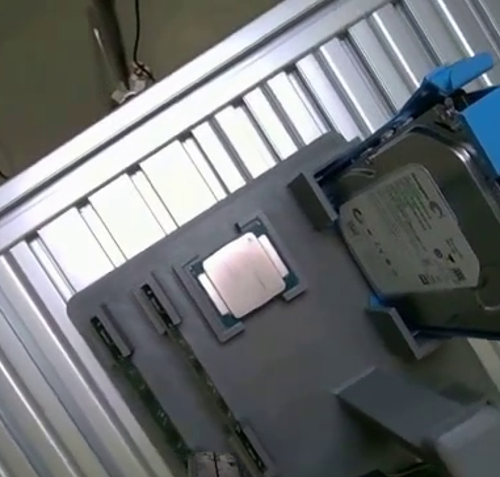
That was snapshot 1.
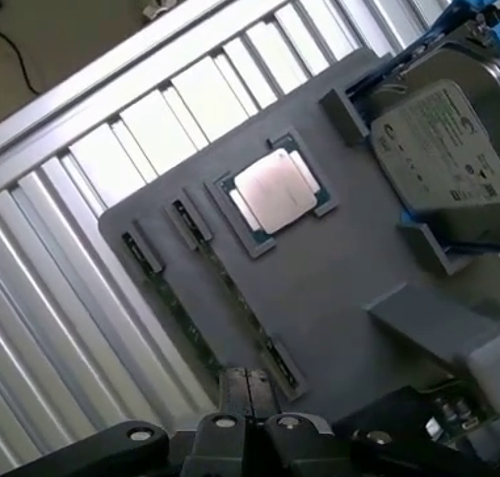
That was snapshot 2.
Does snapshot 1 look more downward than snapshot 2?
no
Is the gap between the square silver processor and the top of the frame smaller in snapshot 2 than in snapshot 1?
yes
